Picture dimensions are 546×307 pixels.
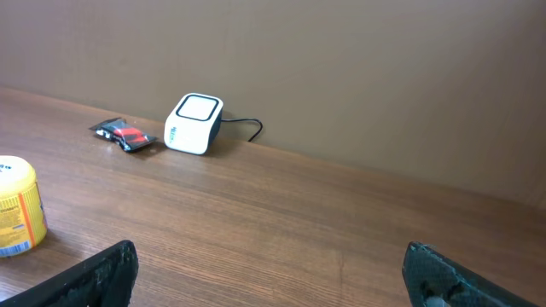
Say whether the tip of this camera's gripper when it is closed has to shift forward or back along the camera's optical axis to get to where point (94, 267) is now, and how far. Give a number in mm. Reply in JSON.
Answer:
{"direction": "back", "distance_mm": 22}

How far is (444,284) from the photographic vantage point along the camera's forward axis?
0.240ft

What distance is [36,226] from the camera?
29.0 cm

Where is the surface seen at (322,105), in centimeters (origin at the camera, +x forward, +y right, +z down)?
(60.9, 11.4, -10.5)

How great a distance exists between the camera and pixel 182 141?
0.54 meters

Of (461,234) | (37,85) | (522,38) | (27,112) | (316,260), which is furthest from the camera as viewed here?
(37,85)

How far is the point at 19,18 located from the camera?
63.5 cm

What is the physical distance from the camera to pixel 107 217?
0.36m

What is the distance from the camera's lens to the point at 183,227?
0.36 meters

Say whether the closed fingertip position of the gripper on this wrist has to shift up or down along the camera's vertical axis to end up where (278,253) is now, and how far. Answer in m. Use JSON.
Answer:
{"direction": "down", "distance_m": 0.093}

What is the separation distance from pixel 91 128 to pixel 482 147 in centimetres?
81.6

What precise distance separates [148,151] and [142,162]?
44 millimetres

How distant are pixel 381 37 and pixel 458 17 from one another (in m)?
0.13

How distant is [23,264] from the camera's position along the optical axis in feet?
0.91

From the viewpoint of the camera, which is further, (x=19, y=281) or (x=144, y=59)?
(x=144, y=59)

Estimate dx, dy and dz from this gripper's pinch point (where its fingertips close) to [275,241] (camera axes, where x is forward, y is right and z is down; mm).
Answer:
(276, 7, 84)

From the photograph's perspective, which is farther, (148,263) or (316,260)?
(316,260)

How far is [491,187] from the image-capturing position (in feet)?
2.04

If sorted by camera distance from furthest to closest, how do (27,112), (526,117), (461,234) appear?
(27,112)
(526,117)
(461,234)

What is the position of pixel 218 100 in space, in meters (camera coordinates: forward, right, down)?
(0.601, -0.112, -0.114)

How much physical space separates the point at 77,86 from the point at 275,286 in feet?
2.26

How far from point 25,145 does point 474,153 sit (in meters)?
0.88

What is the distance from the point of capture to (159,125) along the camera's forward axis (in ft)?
2.12

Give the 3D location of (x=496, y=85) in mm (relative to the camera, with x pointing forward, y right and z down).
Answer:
(537, 443, -132)

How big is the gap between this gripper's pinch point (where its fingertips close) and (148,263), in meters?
0.27

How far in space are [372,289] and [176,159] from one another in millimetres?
383

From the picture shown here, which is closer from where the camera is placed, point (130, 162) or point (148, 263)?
point (148, 263)
